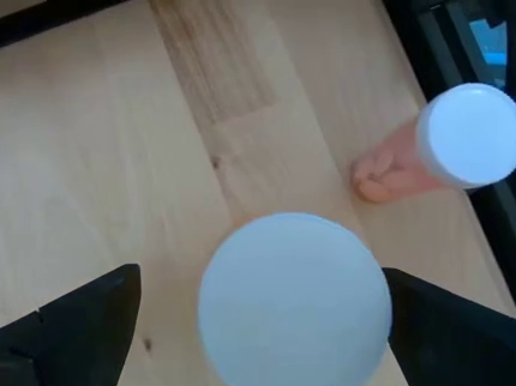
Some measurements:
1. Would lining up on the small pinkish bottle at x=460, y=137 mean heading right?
yes
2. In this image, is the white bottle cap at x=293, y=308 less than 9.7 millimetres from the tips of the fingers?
no
